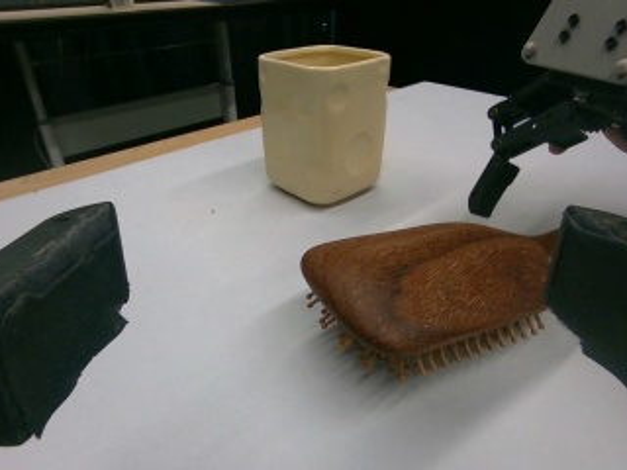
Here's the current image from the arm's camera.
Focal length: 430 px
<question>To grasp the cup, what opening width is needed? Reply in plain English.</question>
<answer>The span of the cup from edge to edge is 9.7cm.</answer>
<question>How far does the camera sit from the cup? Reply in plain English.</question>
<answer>Along the camera's viewing axis, the cup is 30.1cm out.</answer>
